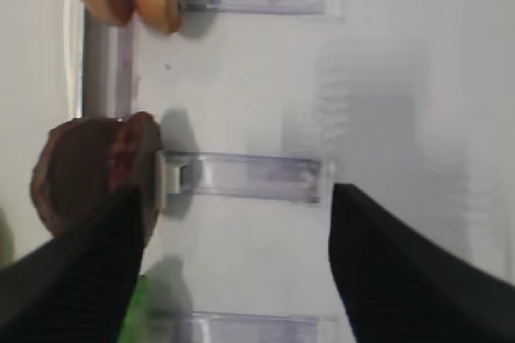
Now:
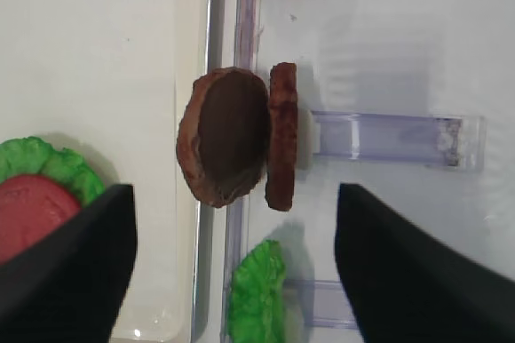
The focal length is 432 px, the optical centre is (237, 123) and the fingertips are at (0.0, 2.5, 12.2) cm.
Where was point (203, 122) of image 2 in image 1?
[53, 169]
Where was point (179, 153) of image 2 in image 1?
[32, 197]
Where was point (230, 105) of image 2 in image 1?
[88, 151]
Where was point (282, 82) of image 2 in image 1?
[125, 133]
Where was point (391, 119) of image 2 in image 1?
[256, 160]
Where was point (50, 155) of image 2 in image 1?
out of view
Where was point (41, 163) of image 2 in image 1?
out of view
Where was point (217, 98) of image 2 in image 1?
[70, 146]
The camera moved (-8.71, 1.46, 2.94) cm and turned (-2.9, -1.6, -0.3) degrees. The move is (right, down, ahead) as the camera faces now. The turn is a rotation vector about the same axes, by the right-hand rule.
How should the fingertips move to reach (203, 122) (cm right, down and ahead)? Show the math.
In image 1: (53, 169)
Lens distortion: small
With the camera's turn undone = (53, 169) rotated by (2.9, 1.6, 0.3) degrees = (68, 146)
Disparity in x = 68 - 203 = -135 px
Pixels from centre = 68 - 237 = -169 px
Depth = (focal length · move right - pixels from centre · move ahead) / disparity = (432 · (-8.71) - (-169) · 2.94) / (-135) = (-3762.72 - (-496.86)) / (-135) = -3265.86 / (-135) = 24.2 cm
Right of the camera = (x - centre x) · depth / focal length = (203 - 237) · 24.2 / 432 = -1.9 cm
Down from the camera = (y - centre y) · depth / focal length = (122 - 123) · 24.2 / 432 = -0.1 cm
Offset = (right, down, depth) - fingertips = (-1.9, -0.1, 24.2) - (0.0, 2.5, 12.2) = (-1.9, -2.6, 12.0) cm
Between the fingers? no
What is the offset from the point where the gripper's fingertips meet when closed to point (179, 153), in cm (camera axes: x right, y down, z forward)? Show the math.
In image 1: (32, 197)
Lens distortion: small
With the camera's turn undone = (32, 197) rotated by (2.9, 1.6, 0.3) degrees = (48, 173)
Disparity in x = 48 - 179 = -131 px
Pixels from centre = 48 - 237 = -189 px
Depth = (focal length · move right - pixels from centre · move ahead) / disparity = (432 · (-8.71) - (-189) · 2.94) / (-131) = (-3762.72 - (-555.66)) / (-131) = -3207.06 / (-131) = 24.5 cm
Right of the camera = (x - centre x) · depth / focal length = (179 - 237) · 24.5 / 432 = -3.3 cm
Down from the camera = (y - centre y) · depth / focal length = (153 - 123) · 24.5 / 432 = 1.7 cm
Offset = (right, down, depth) - fingertips = (-3.3, 1.7, 24.5) - (0.0, 2.5, 12.2) = (-3.3, -0.8, 12.3) cm
Between the fingers? no
